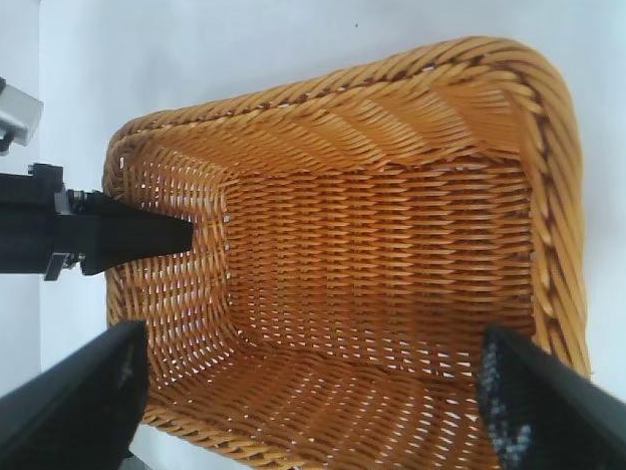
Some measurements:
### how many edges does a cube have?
twelve edges

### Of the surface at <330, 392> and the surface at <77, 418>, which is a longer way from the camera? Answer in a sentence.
The surface at <330, 392> is the farther one.

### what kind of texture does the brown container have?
a woven, wicker-like weave

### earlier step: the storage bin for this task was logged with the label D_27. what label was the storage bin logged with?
the storage bin was logged with the label D_27.

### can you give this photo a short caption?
an empty wicker basket seen from above, with a black gripper at its side.

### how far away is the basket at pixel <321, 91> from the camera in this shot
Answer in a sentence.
The depth is 21.9 cm.

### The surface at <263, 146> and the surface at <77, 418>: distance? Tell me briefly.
Around 21.9 cm, point to point.

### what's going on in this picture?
a black gripper reaches in from the left over an empty brown woven container on a pale surface.

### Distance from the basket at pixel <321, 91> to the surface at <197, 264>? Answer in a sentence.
It's about 18.8 cm.

